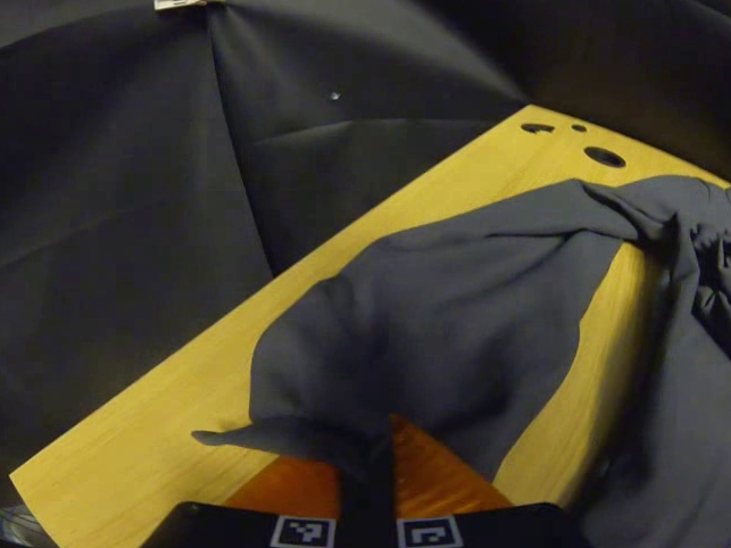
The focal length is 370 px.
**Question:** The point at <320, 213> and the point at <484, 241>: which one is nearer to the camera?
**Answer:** The point at <484, 241> is closest.

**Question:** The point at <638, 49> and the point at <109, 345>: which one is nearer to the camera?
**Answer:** The point at <638, 49> is closest.

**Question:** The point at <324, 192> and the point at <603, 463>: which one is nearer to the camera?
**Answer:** The point at <603, 463> is closest.

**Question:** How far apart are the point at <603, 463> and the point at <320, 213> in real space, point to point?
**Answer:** About 562 millimetres apart.

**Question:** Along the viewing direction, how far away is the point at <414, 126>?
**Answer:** Depth: 522 millimetres.

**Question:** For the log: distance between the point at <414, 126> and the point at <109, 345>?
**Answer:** About 657 millimetres.

